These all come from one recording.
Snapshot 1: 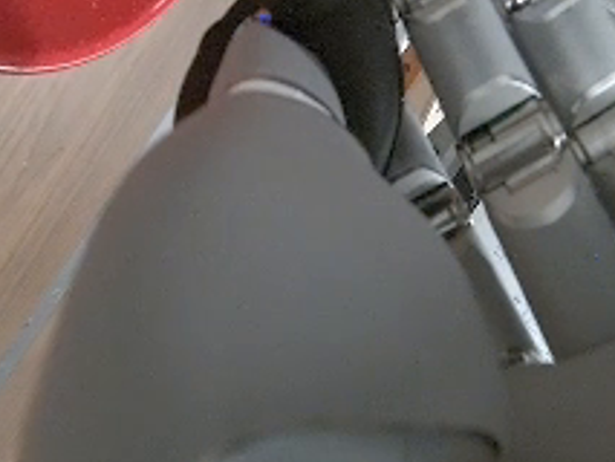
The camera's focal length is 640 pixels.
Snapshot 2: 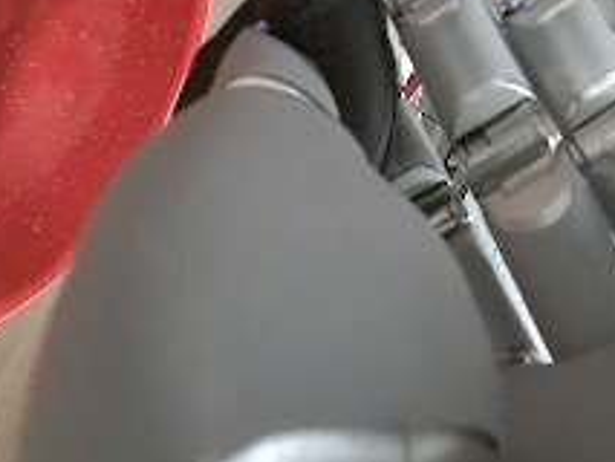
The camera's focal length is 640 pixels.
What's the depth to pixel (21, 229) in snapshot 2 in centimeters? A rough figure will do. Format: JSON {"estimate_cm": 22}
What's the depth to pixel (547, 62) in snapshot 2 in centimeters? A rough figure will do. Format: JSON {"estimate_cm": 11}
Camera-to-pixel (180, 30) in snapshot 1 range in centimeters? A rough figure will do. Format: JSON {"estimate_cm": 38}
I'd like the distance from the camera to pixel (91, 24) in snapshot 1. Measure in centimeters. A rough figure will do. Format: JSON {"estimate_cm": 25}
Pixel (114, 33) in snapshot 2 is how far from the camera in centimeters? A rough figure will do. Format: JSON {"estimate_cm": 23}
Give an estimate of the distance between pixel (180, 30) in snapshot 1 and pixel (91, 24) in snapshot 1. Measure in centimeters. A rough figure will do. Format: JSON {"estimate_cm": 14}
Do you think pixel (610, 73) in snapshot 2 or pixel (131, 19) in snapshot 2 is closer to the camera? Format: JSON {"estimate": "pixel (610, 73) in snapshot 2"}
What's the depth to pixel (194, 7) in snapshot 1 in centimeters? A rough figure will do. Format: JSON {"estimate_cm": 38}
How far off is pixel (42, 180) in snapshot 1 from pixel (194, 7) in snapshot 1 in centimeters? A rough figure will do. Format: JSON {"estimate_cm": 13}
